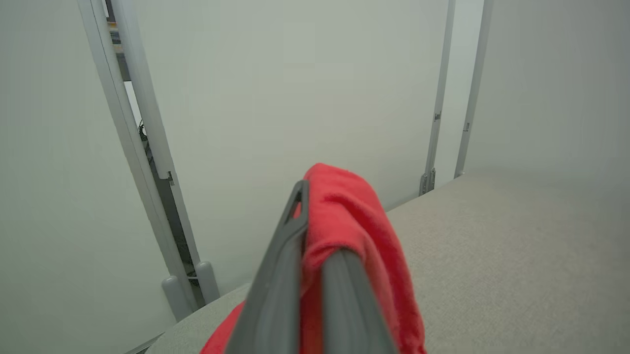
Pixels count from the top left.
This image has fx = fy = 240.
- the seat @ (x=517, y=255) distance from viewpoint (cm): 43.2
- shallower of the spot at pixel (x=275, y=80) and the spot at pixel (x=83, y=54): spot at pixel (x=83, y=54)
- the spot at pixel (x=52, y=333) distance from lens (cm): 46.2
- spatial distance the seat @ (x=517, y=255) to the spot at pixel (x=79, y=149) (cm): 82.0
- camera-nearest of the spot at pixel (x=65, y=41) and the spot at pixel (x=321, y=60): spot at pixel (x=65, y=41)
- depth order the spot at pixel (x=79, y=149) vs the spot at pixel (x=418, y=97) - farther: spot at pixel (x=418, y=97)
